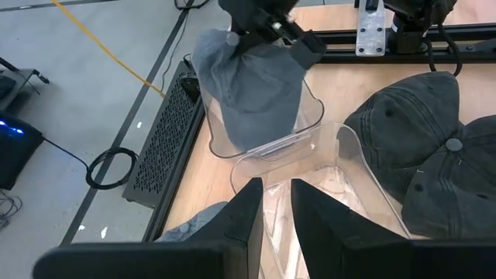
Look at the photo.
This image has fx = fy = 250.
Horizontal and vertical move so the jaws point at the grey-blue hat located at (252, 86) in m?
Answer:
Left: 0.008 m, up: 0.009 m.
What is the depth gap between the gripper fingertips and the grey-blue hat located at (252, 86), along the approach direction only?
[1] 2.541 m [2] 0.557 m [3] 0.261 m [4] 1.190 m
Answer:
[3]
